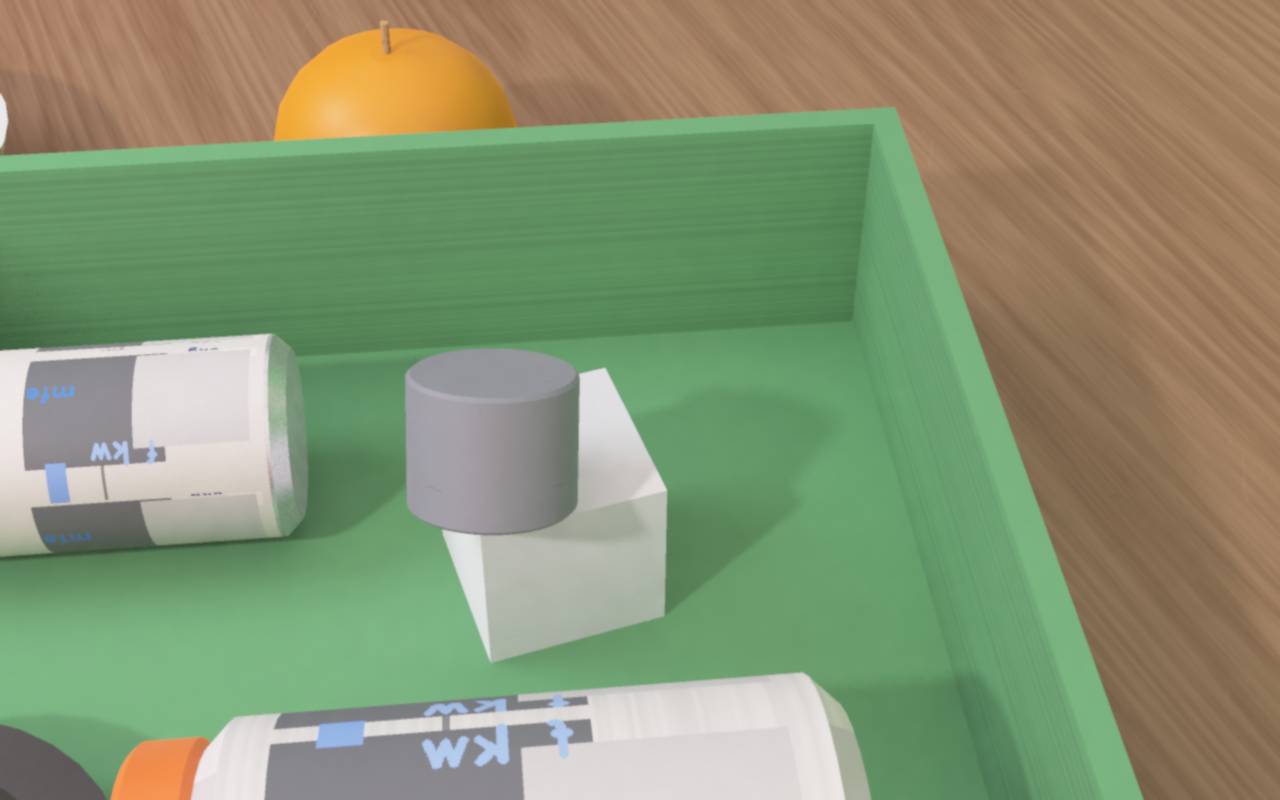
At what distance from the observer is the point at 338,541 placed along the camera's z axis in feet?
1.598

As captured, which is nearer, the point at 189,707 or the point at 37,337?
the point at 189,707

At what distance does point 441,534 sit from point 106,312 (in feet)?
0.398

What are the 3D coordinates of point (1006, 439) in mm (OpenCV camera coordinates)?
(83, 9, 413)

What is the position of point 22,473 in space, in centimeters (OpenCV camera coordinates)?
(-15.2, 1.8, 44.8)

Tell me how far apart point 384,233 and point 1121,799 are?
265mm

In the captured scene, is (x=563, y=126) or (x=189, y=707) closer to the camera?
(x=189, y=707)

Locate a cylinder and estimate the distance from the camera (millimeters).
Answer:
(492, 440), 397 millimeters

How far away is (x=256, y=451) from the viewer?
452mm

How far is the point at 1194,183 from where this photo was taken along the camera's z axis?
611 mm

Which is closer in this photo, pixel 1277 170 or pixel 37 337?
pixel 37 337

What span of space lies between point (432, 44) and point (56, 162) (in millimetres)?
119

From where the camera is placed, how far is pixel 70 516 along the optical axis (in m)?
0.454

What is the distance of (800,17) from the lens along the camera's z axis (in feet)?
2.251

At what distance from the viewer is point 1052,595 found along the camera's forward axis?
0.379 meters

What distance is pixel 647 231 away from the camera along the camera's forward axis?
1.713 feet

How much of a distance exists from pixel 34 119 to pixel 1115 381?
376 mm

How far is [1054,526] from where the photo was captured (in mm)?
496
